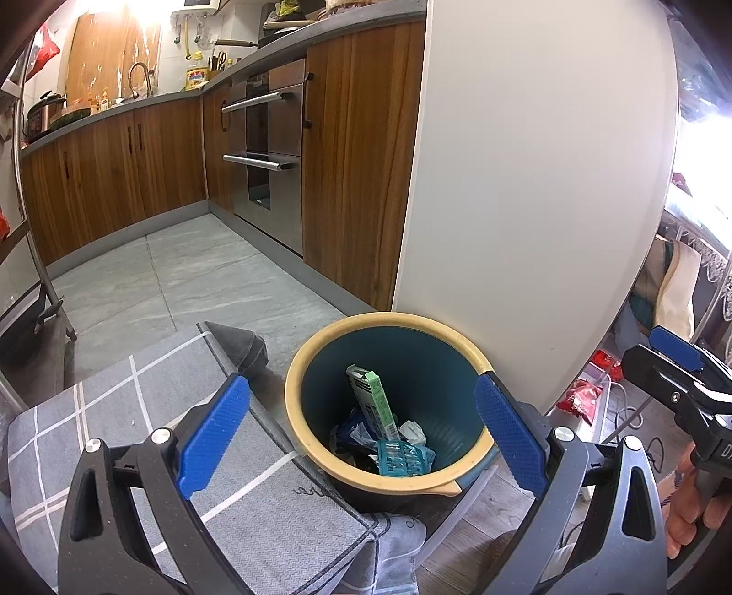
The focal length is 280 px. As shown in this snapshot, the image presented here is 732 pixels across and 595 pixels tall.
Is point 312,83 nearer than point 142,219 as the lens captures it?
Yes

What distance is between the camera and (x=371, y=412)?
399 mm

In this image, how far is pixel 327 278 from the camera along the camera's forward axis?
80.5 cm

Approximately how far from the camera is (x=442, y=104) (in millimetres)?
268

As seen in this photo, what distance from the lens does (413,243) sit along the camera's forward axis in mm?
391

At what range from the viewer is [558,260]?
251mm

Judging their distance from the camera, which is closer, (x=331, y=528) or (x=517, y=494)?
(x=331, y=528)

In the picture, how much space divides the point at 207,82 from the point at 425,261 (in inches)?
56.14

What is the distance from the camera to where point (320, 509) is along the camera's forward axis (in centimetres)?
21.1

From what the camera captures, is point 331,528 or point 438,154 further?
point 438,154

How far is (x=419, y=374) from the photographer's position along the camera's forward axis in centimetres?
43.7

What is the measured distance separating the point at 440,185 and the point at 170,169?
1570mm

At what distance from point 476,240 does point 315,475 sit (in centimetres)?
32.2

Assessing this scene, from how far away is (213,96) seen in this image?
3.129 feet

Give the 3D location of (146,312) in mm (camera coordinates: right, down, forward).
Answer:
(-735, 40, 751)

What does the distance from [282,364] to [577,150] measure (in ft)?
2.27

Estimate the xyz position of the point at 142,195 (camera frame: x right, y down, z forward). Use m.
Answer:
(-1.217, -0.583, 1.127)

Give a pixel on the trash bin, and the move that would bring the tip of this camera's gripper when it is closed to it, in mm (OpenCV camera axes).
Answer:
(459, 484), offset (93, 141, 84)

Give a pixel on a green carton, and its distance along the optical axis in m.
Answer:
(378,400), 0.377 m
